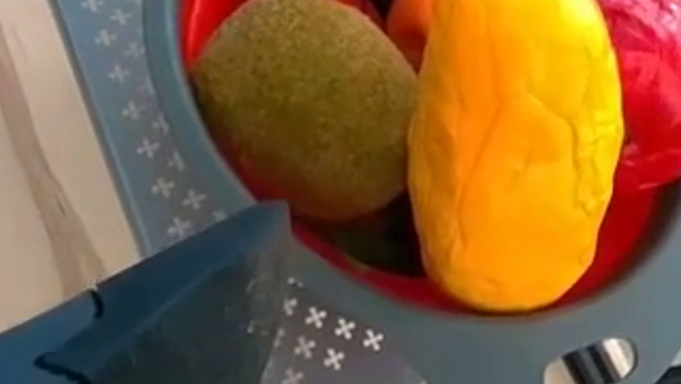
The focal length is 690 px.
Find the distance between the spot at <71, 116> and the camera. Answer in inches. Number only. 16.0
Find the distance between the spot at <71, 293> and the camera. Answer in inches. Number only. 14.7
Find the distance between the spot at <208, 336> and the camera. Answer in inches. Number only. 3.4
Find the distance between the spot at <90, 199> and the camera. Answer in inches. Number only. 15.5
